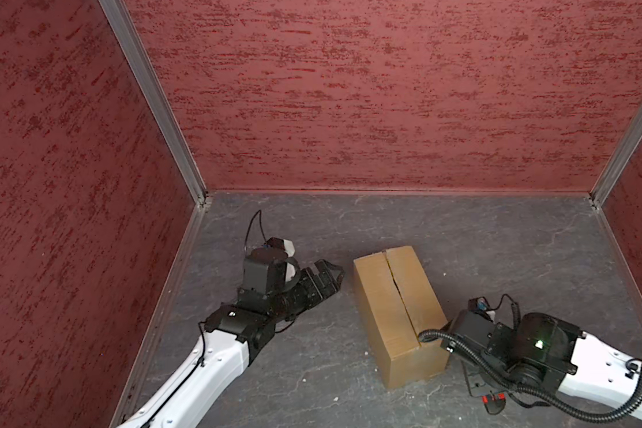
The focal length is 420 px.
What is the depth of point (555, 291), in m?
1.036
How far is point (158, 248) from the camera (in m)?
1.059
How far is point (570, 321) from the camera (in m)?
0.982
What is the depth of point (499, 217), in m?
1.186
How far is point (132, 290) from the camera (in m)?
0.936
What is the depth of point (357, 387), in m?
0.876
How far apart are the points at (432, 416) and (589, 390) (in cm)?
44.5
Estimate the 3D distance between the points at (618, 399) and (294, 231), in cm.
87.7
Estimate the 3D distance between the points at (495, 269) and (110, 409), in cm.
92.8
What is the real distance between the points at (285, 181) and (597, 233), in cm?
89.7
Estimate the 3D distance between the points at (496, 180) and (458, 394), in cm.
63.4
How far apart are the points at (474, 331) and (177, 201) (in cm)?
94.6
